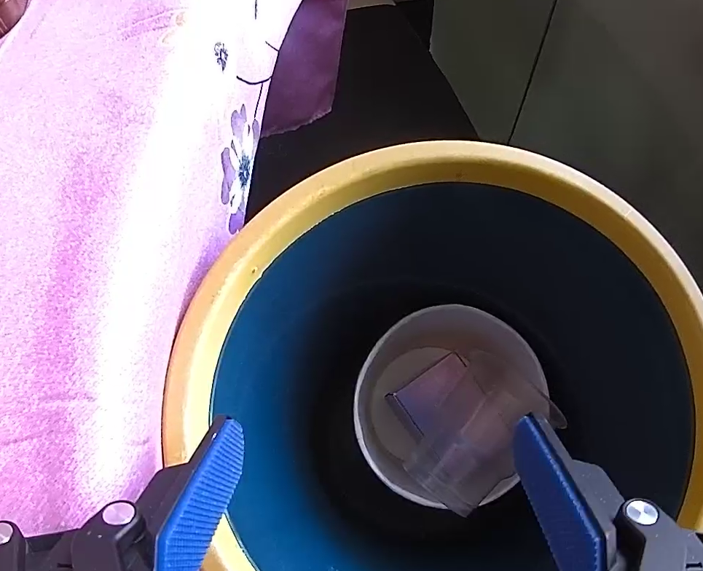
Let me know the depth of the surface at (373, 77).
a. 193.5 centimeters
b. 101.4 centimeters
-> b
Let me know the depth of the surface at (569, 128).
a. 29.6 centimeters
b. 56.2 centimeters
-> b
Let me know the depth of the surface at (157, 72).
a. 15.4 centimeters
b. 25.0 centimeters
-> a
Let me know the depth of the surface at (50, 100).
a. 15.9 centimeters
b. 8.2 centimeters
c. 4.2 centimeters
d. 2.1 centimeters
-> a
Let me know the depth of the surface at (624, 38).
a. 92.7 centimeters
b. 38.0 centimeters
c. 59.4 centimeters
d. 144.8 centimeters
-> b
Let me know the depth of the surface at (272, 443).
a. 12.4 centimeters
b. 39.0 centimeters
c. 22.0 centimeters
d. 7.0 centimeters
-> c
